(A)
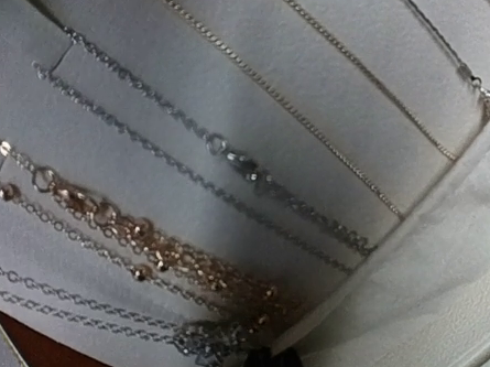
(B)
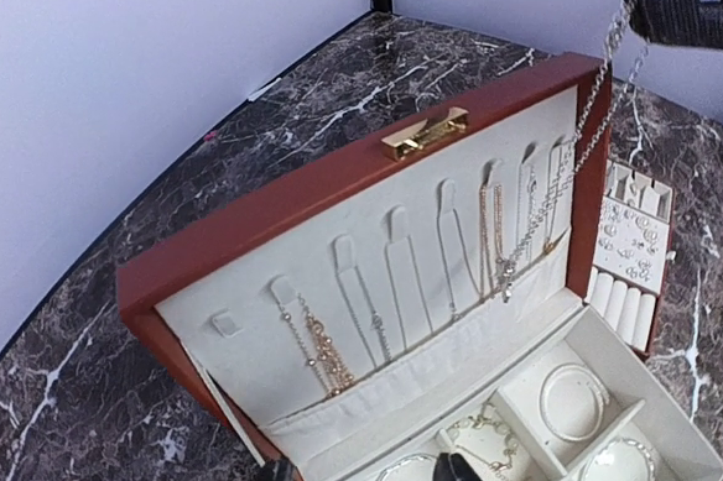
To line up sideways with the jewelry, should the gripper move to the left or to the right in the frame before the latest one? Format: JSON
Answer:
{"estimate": "left"}
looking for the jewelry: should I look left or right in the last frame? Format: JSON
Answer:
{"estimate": "right"}
